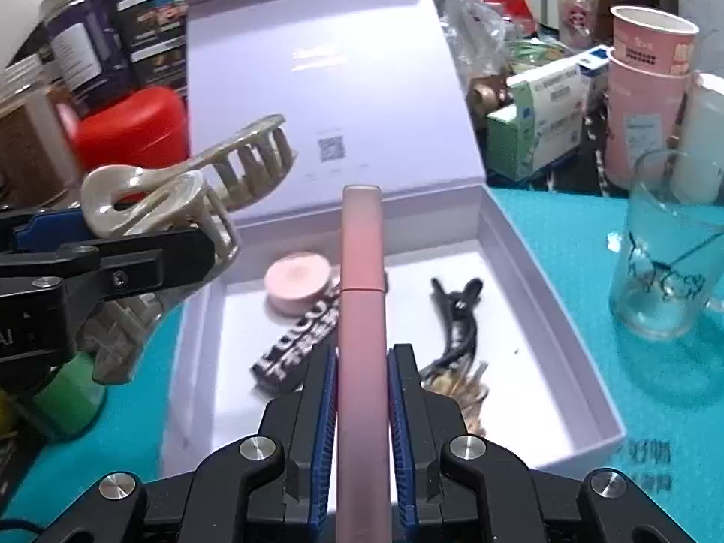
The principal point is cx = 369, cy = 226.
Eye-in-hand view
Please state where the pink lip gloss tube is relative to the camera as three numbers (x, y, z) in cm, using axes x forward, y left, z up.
(9.6, -0.1, -6.2)
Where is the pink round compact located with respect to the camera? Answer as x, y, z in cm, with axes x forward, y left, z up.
(33.4, 4.7, -3.3)
